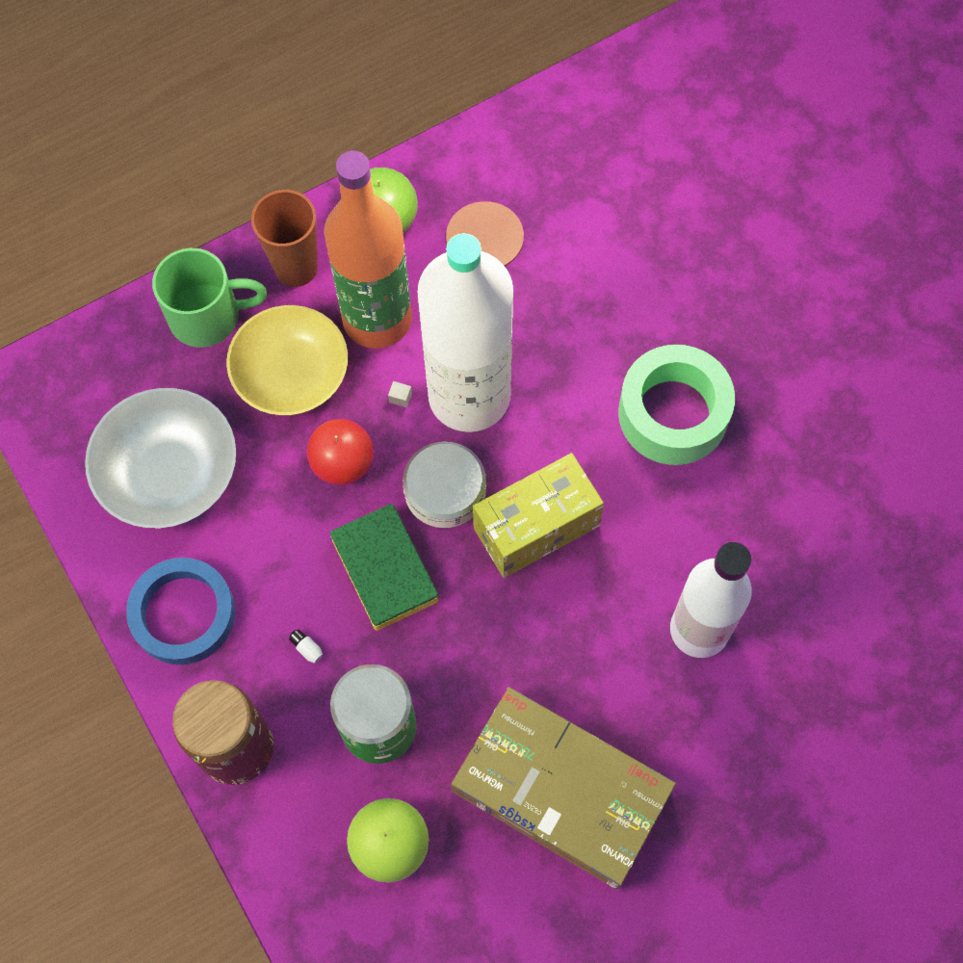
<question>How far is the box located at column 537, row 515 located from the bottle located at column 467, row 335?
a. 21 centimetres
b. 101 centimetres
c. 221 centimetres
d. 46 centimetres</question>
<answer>a.</answer>
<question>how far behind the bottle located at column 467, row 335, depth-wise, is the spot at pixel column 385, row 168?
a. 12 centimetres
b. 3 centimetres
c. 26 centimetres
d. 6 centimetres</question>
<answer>c.</answer>
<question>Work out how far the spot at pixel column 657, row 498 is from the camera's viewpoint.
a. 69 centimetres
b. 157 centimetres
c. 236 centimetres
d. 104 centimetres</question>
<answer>b.</answer>
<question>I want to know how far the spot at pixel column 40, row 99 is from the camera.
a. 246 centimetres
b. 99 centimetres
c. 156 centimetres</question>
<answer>a.</answer>
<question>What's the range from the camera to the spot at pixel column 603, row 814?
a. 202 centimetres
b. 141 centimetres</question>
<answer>b.</answer>
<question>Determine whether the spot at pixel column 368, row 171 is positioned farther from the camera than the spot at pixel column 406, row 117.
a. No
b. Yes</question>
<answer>a.</answer>
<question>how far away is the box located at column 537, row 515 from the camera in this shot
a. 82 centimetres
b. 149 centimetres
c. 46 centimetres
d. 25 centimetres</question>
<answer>b.</answer>
